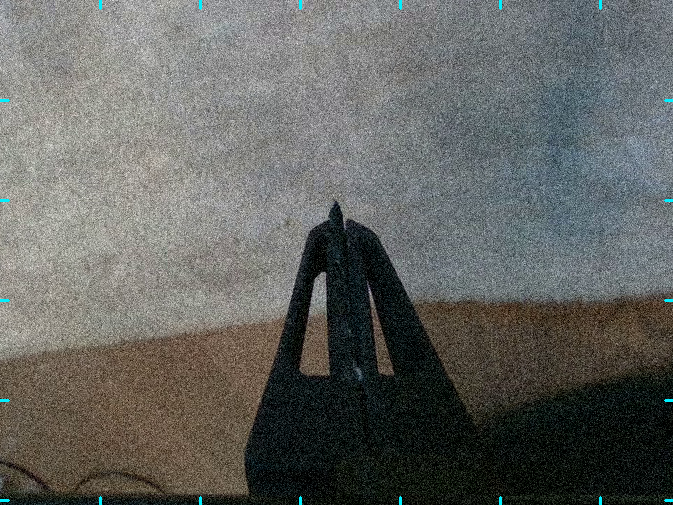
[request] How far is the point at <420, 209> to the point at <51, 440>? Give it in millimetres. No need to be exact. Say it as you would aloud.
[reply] Six hundred eighty-nine millimetres
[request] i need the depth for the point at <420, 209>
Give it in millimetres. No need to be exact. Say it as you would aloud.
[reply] Three hundred twenty-nine millimetres
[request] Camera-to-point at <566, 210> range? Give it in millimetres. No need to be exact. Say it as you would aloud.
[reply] Three hundred twenty-three millimetres
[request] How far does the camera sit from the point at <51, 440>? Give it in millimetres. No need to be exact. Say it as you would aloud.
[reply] Six hundred sixty-eight millimetres
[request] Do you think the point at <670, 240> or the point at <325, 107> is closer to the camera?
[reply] The point at <325, 107>
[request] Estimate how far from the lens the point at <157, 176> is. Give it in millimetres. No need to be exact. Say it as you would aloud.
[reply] Three hundred nineteen millimetres
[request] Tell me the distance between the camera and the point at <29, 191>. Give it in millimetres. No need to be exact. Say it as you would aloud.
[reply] Three hundred thirty-three millimetres
